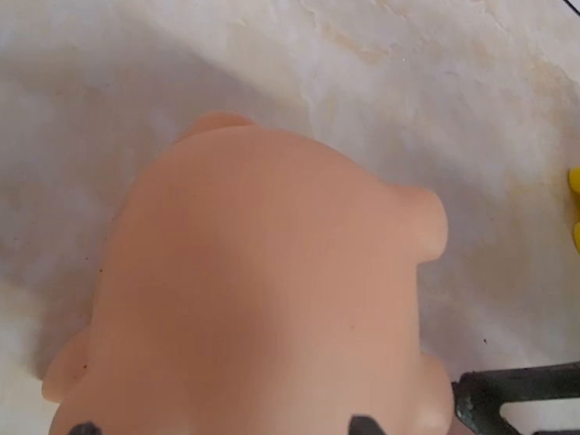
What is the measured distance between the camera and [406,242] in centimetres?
15.9

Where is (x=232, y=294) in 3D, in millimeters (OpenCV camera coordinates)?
(-15, 17, 128)

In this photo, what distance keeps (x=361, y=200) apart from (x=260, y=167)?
0.101 ft

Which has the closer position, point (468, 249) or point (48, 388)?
point (48, 388)

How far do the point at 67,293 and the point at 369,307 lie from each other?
0.112 metres

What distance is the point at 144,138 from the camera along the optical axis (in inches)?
8.57

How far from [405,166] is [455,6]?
157mm

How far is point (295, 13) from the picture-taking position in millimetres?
293

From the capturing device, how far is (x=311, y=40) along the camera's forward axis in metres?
0.297

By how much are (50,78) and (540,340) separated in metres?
0.347

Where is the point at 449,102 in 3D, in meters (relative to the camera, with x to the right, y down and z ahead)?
(0.108, -0.077, 0.376)

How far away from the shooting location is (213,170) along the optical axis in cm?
13.7

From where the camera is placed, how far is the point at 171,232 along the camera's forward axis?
0.131 meters

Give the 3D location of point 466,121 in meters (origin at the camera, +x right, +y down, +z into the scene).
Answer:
(0.121, -0.066, 0.386)

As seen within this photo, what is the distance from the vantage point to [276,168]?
14.2 centimetres

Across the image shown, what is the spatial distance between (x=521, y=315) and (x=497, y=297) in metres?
0.027

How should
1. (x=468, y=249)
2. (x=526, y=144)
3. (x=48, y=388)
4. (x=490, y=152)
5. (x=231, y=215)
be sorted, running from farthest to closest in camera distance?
(x=526, y=144), (x=490, y=152), (x=468, y=249), (x=48, y=388), (x=231, y=215)

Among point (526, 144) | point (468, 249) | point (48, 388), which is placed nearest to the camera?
point (48, 388)

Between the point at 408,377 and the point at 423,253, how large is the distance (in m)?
0.036

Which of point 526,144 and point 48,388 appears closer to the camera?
point 48,388

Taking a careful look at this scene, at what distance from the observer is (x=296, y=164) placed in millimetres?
146

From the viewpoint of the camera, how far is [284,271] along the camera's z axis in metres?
0.132
